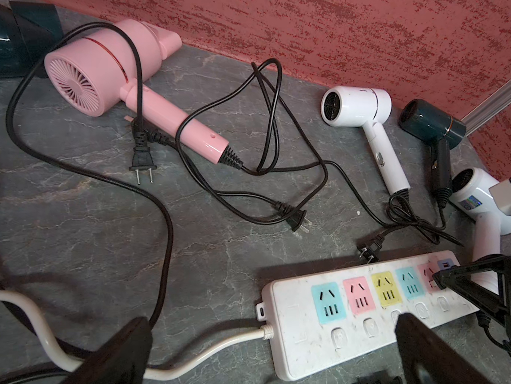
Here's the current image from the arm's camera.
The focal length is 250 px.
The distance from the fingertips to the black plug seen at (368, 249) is 0.27 metres.
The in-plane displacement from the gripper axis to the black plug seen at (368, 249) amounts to 0.13 metres to the right and 0.14 metres down.
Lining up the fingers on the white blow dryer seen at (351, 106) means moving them 0.13 metres to the right and 0.01 metres up.
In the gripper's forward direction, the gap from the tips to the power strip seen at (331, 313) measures 0.11 metres.
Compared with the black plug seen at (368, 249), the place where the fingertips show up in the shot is lower.
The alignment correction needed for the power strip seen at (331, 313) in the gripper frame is 0.06 metres to the right and 0.14 metres down.
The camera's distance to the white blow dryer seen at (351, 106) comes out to 0.43 metres.
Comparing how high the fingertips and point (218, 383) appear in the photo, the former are higher.
